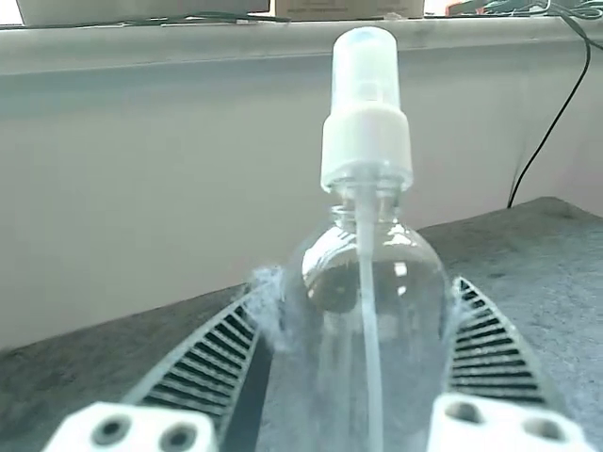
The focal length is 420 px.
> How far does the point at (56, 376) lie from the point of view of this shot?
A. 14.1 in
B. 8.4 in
A
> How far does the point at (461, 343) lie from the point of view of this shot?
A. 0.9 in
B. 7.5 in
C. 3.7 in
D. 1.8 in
C
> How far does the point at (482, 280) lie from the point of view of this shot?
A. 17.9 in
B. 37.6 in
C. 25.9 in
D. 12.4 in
A
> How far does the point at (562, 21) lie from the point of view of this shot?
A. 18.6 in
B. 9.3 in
A
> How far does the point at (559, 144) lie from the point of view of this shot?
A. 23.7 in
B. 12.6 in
A
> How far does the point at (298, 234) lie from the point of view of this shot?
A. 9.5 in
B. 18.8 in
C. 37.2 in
B
